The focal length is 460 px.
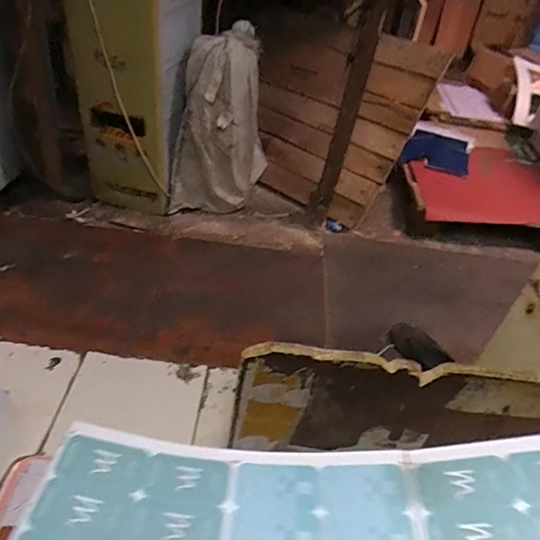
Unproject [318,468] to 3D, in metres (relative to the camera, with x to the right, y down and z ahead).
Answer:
(0.057, 0.232, 0.539)

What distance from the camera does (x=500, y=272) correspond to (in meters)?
1.64

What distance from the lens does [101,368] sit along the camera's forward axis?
1.12m

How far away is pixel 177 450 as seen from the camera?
559 millimetres

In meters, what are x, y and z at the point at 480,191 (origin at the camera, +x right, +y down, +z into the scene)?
(0.896, -0.336, 1.968)

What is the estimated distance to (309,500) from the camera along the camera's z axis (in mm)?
508

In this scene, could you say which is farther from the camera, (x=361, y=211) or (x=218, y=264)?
(x=361, y=211)

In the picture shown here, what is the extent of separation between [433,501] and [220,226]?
1.25 meters

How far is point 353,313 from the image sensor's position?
142.3 centimetres

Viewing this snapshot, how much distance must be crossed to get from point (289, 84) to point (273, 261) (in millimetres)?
715

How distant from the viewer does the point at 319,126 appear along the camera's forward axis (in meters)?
1.85

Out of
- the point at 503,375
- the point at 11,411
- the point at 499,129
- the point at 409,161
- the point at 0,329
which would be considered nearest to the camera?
the point at 503,375

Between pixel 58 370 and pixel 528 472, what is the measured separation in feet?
3.27

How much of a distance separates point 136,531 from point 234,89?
120.4 cm

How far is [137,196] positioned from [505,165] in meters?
1.61

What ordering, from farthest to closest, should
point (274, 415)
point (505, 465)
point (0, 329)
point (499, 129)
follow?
1. point (499, 129)
2. point (0, 329)
3. point (274, 415)
4. point (505, 465)

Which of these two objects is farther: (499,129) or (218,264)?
(499,129)

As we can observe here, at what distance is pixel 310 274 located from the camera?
1588 mm

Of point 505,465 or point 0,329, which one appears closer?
point 505,465

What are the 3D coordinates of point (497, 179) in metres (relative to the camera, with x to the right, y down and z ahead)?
(0.998, -0.399, 2.027)

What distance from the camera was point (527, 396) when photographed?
2.235 feet

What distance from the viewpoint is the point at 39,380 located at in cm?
107.1

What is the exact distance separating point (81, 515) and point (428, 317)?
115.2cm
